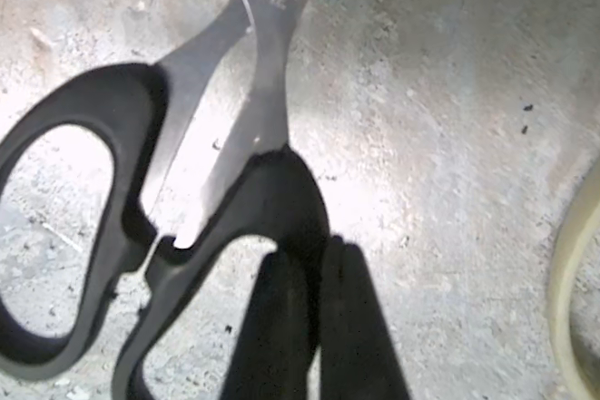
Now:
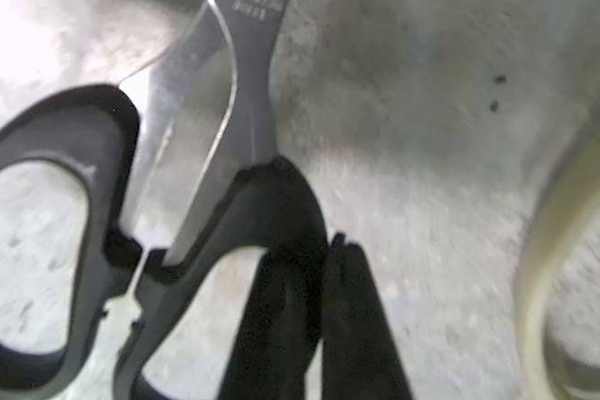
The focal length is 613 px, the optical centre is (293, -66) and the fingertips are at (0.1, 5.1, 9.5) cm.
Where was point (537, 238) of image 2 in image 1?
[561, 241]
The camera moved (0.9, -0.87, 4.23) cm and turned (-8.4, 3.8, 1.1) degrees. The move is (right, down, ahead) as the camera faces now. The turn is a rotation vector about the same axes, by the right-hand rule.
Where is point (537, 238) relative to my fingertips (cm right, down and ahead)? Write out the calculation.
Same point in image 1: (561, 241)
Lens distortion: small
With the camera's turn undone = (561, 241) rotated by (8.4, -3.8, -1.1) degrees = (505, 125)
Parallax in y = 125 - 238 = -113 px
Pixels from centre = 125 - (-66) = 191 px
Depth = (focal length · move down - pixels from centre · move ahead) / parallax = (613 · (-0.87) - 191 · 4.23) / (-113) = (-533.31 - 807.93) / (-113) = -1341.24 / (-113) = 11.9 cm
Right of the camera ≈ 4.7 cm
Down from the camera ≈ 5.5 cm
Offset = (right, down, depth) - fingertips = (4.7, 5.5, 11.9) - (0.1, 5.1, 9.5) = (4.6, 0.4, 2.4) cm
Between the fingers? no
